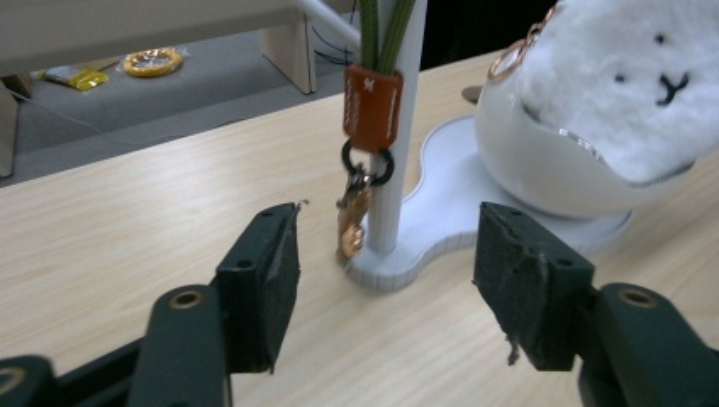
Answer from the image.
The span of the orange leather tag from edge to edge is 0.02 m.
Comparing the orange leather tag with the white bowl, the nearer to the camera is the orange leather tag.
